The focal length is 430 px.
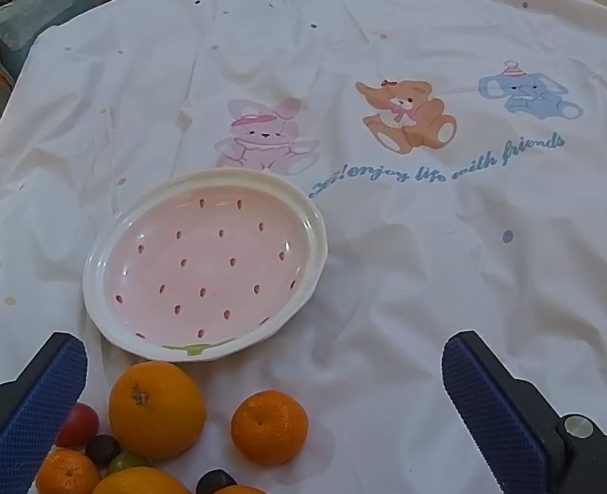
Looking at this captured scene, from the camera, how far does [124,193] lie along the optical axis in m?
0.411

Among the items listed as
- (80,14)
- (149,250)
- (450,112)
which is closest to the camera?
(149,250)

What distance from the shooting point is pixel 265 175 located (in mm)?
388

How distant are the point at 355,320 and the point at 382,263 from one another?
0.052 m

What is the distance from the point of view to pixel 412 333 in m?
0.275

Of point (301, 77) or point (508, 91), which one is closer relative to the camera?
point (508, 91)

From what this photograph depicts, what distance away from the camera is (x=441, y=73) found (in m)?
0.496

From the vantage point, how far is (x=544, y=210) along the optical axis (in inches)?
12.41

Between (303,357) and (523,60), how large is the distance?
0.488m

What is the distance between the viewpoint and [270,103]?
50.7cm

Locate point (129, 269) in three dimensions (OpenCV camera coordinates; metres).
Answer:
(-0.149, 0.021, 0.354)

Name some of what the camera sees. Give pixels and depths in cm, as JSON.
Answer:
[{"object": "white sheet", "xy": [492, 273], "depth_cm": 30.6}, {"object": "pink strawberry-pattern bowl", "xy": [205, 264], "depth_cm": 36.0}]

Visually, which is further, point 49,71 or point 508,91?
point 49,71

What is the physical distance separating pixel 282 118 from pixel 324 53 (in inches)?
6.32

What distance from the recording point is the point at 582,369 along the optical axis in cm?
23.8

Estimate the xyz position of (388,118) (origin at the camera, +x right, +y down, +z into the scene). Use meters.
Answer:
(0.093, -0.136, 0.448)

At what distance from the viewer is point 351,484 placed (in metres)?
0.211

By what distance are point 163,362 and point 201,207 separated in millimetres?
177
